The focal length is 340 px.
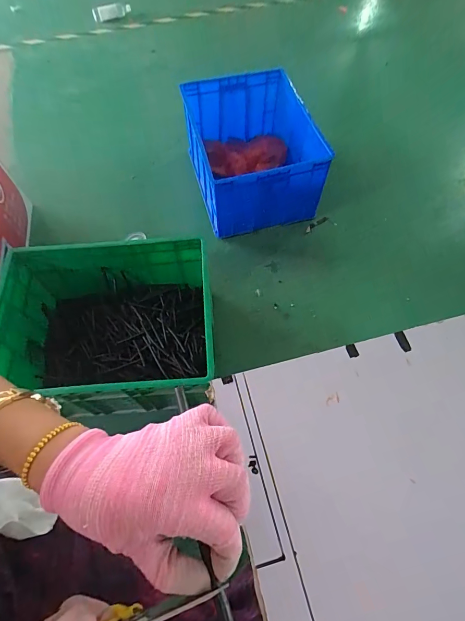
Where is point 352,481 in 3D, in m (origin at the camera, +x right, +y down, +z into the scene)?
(0.185, 0.263, 0.524)

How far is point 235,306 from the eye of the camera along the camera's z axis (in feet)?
3.618

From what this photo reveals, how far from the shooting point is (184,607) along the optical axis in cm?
20.5

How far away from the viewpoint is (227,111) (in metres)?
1.320

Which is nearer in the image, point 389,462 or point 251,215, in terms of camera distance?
point 389,462

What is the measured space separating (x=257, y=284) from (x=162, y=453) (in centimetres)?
96.7

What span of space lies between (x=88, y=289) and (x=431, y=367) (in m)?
0.964

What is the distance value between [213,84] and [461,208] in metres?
1.062

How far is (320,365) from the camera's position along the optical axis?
1.802 feet

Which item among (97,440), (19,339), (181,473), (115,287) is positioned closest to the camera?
(181,473)

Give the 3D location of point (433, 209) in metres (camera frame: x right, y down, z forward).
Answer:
(0.811, -0.407, 1.372)

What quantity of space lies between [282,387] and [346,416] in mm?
110

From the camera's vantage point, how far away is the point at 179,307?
1042 millimetres

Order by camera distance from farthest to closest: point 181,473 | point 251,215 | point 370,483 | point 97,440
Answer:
point 251,215 > point 370,483 > point 97,440 > point 181,473

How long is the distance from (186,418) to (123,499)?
0.065 metres

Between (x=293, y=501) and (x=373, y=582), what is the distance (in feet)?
0.449

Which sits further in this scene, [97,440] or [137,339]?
[137,339]

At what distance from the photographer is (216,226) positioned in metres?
1.244

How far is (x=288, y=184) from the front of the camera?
1116 mm

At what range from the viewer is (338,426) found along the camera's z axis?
1.782 ft

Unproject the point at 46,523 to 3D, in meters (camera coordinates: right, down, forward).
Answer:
(-0.185, 0.211, 0.337)

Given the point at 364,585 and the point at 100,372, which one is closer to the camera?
the point at 364,585

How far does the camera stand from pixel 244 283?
1.151m
